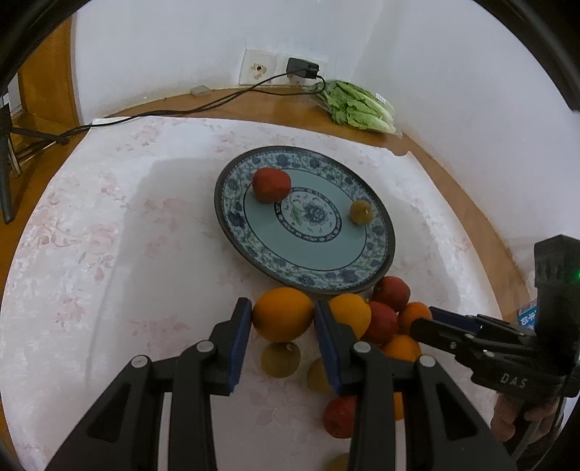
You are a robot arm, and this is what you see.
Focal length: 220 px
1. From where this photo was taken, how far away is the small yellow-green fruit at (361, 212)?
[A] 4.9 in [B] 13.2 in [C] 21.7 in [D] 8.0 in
D
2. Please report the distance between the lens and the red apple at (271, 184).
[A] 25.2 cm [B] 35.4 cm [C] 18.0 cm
C
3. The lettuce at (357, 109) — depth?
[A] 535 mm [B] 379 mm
B
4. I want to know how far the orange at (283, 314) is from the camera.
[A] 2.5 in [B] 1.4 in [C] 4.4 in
C
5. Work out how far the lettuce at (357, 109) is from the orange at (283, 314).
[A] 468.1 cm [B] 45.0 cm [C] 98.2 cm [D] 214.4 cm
B
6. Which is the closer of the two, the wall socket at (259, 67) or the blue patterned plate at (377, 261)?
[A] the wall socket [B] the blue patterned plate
B
